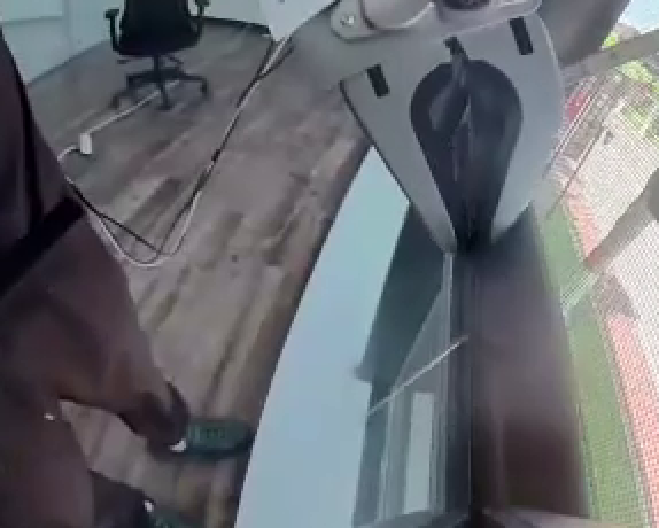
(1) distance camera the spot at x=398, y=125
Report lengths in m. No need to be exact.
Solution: Looks like 0.15 meters.
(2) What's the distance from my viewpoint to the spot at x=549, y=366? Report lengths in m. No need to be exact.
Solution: The camera is 0.11 meters from the spot at x=549, y=366.
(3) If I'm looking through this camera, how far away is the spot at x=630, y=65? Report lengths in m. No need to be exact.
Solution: I'd say 0.31 meters.
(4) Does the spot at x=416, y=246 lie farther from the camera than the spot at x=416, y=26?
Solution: yes
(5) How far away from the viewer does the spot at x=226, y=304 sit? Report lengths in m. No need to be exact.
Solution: It's 1.39 meters away.
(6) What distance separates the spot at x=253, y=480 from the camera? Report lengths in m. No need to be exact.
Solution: Roughly 0.90 meters.
